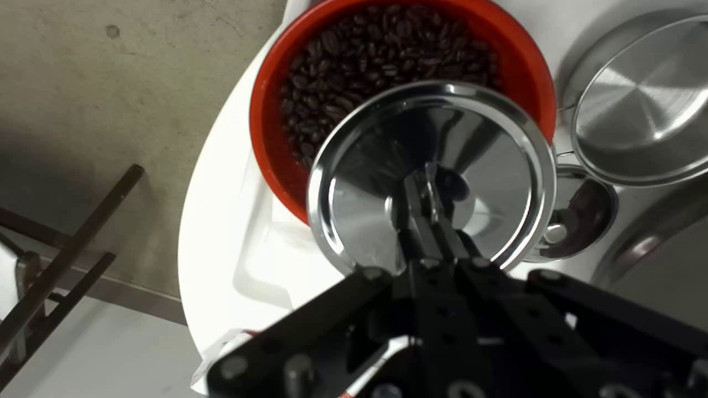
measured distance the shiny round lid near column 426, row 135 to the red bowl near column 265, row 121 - 10.1 centimeters
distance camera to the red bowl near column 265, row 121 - 22.9 centimeters
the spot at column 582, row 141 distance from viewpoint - 25.8 centimeters
